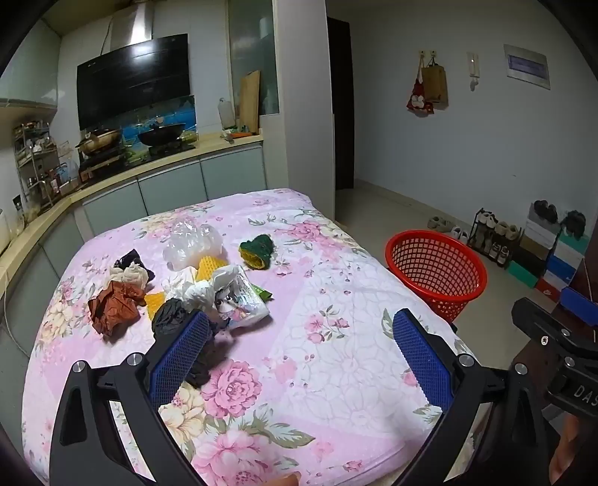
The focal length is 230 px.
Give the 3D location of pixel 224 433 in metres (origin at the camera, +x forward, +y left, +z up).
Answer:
(0.147, 0.065, -0.163)

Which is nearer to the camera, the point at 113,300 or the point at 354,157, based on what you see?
the point at 113,300

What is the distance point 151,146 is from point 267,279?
1344 mm

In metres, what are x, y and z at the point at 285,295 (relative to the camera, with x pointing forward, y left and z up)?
(0.297, 0.017, -0.062)

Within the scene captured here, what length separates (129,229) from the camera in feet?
1.557

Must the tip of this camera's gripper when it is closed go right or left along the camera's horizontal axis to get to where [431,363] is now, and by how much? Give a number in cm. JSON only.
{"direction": "right", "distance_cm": 5.0}

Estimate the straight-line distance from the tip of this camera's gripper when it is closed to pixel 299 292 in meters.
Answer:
0.170

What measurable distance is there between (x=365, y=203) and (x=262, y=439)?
224.8 cm

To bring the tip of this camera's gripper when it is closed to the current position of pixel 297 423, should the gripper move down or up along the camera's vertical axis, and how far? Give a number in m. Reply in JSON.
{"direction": "down", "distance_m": 0.116}

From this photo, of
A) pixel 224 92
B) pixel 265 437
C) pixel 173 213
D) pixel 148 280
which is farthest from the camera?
pixel 224 92

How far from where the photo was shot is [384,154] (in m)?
2.124

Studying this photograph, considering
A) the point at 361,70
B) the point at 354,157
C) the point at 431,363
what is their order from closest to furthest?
the point at 431,363 → the point at 361,70 → the point at 354,157

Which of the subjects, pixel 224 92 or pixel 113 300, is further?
pixel 224 92

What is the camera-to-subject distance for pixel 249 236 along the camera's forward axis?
0.425 meters

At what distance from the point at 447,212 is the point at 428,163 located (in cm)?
48.0

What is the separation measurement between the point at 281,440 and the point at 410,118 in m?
2.297

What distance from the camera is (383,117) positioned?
6.317 feet

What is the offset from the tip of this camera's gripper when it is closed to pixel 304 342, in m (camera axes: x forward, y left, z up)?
(0.104, -0.006, -0.067)

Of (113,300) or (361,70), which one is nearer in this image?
(113,300)

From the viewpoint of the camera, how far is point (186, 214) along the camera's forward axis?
52.0 cm

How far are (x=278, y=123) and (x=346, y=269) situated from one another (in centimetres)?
98.7

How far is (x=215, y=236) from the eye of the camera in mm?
346

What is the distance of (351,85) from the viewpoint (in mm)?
1972

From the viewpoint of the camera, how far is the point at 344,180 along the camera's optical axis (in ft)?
8.291

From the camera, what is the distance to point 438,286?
0.454 metres

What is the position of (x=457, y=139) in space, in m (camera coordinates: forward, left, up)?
(1.403, -1.300, 0.895)

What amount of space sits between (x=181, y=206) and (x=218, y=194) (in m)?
0.228
